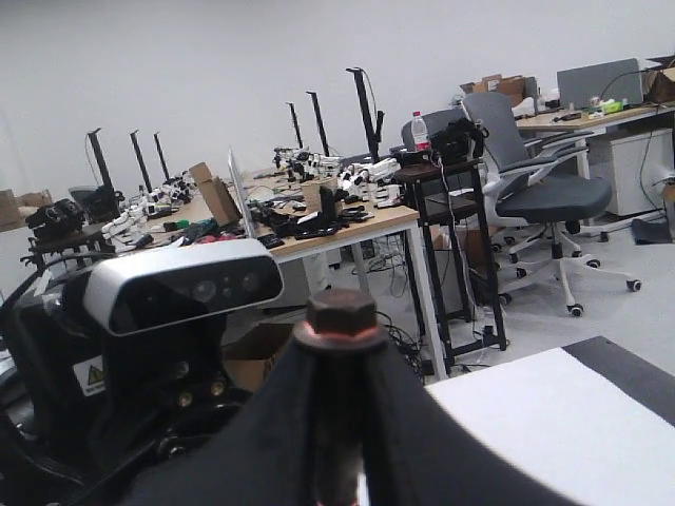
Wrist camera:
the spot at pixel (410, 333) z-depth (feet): 8.2
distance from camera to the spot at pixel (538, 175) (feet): 9.2
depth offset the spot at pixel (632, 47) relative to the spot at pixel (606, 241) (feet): 2.7
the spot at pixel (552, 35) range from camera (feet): 13.0
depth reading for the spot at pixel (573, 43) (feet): 13.1
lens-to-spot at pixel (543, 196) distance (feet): 8.3
